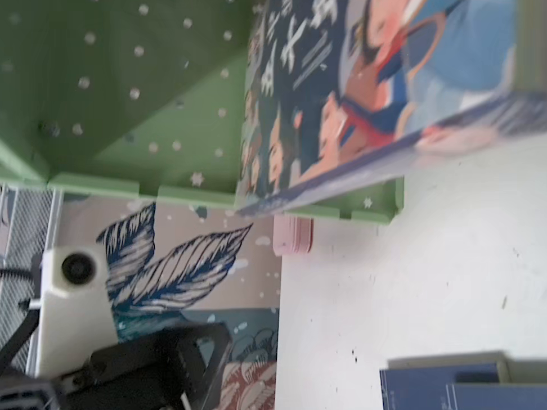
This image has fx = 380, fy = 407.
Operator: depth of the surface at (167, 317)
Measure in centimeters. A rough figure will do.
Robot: roughly 64 cm
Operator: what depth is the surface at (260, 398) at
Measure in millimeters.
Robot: roughly 663 mm
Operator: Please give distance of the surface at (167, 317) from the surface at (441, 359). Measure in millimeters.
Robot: roughly 478 mm
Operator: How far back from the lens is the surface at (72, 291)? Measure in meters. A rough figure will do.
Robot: roughly 0.28 m
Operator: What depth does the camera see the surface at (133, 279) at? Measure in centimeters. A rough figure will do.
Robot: roughly 64 cm
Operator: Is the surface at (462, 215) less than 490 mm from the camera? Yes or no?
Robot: yes
